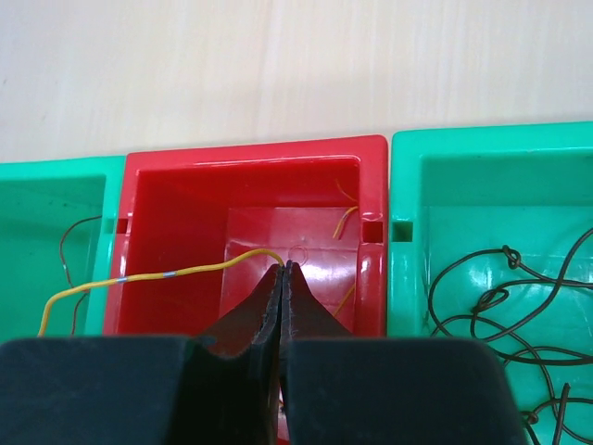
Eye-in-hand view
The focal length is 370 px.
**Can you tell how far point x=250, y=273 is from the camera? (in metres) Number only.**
0.221

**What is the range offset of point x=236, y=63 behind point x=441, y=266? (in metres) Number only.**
0.071

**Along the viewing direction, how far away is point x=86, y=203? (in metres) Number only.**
0.259

